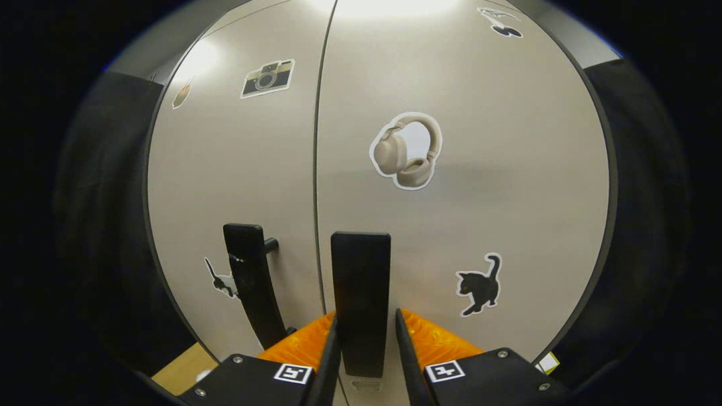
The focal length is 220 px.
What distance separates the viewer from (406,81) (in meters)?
0.126

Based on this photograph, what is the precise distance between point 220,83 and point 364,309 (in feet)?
0.869

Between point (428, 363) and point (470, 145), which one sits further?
point (470, 145)

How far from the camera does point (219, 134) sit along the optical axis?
153 mm

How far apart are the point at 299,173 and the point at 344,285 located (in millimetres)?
89

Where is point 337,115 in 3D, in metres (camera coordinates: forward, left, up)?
(0.135, 0.017, 0.069)

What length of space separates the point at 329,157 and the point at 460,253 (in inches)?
4.54

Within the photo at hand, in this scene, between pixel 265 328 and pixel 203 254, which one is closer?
pixel 265 328

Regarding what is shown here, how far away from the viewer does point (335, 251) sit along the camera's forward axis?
0.357 ft

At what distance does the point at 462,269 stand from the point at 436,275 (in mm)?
19

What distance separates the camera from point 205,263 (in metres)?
0.168

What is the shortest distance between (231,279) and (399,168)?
18.3 centimetres

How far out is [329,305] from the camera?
14.7 cm

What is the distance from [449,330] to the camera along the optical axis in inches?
5.37

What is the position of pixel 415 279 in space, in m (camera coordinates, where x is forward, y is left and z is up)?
(0.137, -0.038, -0.060)

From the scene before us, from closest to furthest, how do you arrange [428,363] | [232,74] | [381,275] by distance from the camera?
[428,363], [381,275], [232,74]

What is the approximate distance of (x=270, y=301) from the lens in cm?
11.3

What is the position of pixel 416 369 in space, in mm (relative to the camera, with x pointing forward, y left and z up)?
(63, -23, -81)

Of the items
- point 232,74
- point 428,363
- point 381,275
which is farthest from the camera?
point 232,74

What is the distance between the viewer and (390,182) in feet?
0.439

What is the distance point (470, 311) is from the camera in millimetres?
132

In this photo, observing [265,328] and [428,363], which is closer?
[428,363]
